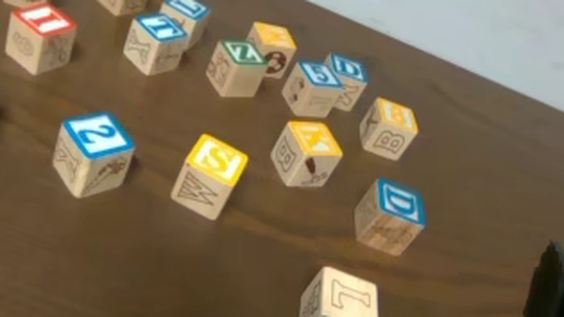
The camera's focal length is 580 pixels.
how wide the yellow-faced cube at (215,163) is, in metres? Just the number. 0.028
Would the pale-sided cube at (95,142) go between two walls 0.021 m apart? no
